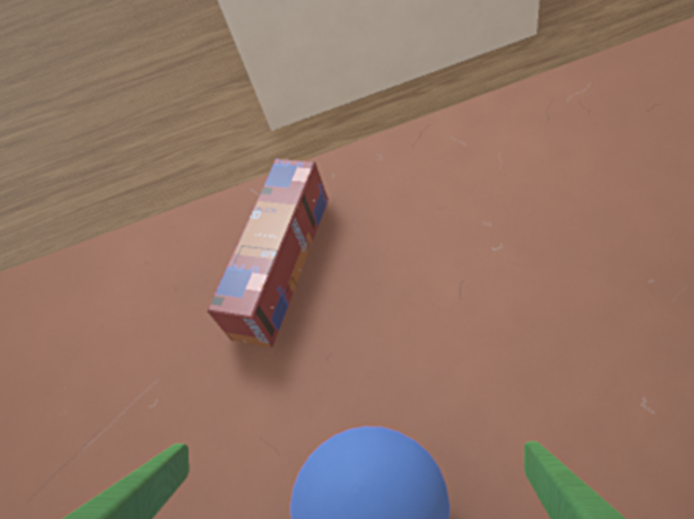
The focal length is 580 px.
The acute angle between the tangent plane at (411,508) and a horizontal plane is 39 degrees.
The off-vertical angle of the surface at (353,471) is 79 degrees.
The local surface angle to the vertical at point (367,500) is 80 degrees.
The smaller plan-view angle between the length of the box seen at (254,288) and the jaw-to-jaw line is 76 degrees.
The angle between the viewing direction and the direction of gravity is 38 degrees.
